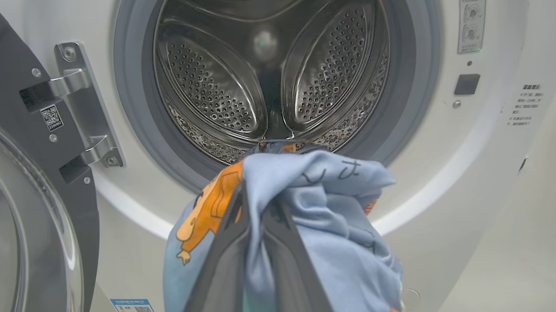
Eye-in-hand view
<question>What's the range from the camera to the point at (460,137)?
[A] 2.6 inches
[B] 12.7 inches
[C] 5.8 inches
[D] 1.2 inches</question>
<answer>B</answer>
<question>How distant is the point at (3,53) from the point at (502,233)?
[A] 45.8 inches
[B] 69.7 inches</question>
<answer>A</answer>
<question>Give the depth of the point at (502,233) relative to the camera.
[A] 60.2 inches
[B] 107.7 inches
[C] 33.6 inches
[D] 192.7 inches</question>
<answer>C</answer>
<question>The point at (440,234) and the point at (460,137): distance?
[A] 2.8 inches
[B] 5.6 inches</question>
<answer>B</answer>
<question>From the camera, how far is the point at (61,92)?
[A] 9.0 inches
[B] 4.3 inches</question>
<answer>A</answer>
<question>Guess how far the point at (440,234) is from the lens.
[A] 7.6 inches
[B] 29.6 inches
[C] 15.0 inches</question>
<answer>C</answer>
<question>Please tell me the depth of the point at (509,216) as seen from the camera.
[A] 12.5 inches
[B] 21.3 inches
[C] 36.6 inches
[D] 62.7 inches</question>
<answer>C</answer>
